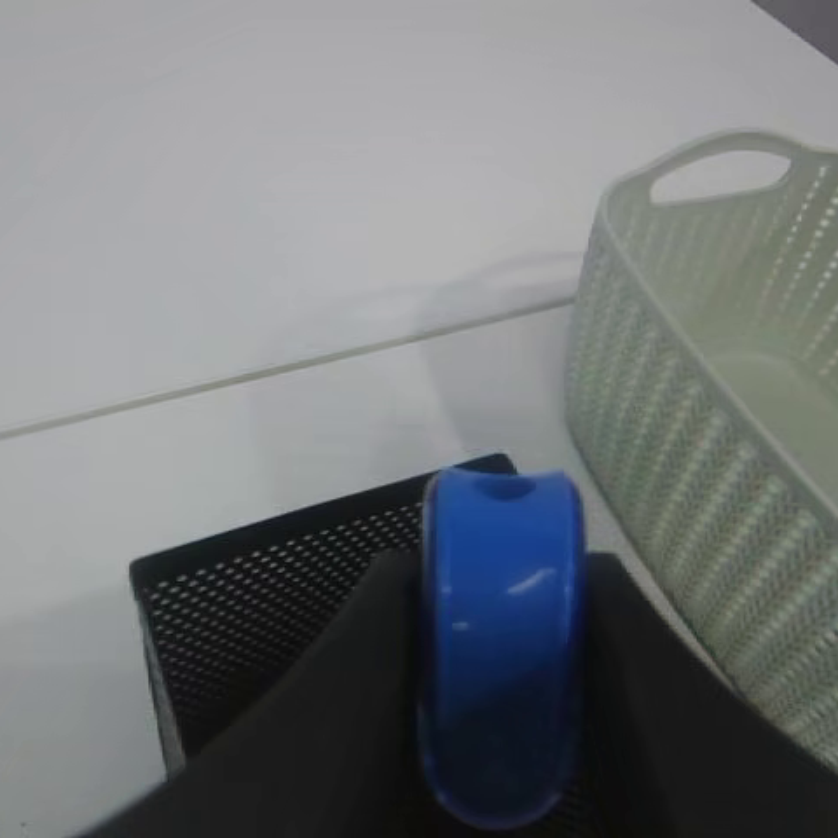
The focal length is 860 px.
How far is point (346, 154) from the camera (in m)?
0.43
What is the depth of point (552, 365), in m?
0.36
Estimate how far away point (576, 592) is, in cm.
9.9
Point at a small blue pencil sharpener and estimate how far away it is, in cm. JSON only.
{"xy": [505, 533], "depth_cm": 10.1}
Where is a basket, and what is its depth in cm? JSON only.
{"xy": [803, 370], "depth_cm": 38.2}
